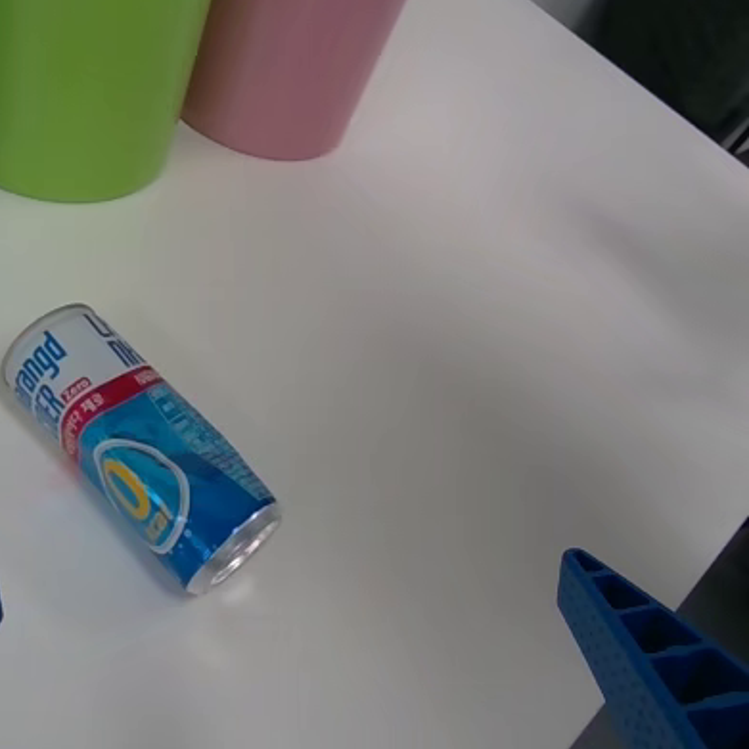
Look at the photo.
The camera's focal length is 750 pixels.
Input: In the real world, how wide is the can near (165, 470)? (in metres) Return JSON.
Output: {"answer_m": 0.053}
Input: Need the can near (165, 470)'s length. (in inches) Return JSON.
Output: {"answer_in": 5.3}
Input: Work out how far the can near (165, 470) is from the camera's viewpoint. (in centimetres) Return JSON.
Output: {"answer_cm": 30.4}
